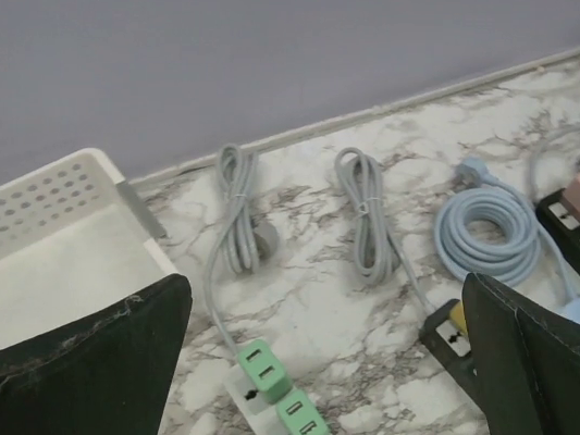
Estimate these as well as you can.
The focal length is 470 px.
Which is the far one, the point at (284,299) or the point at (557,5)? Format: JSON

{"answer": "point at (557,5)"}

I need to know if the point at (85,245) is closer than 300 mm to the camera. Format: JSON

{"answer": false}

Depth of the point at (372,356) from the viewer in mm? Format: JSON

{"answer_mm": 451}

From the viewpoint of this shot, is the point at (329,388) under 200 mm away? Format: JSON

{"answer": false}

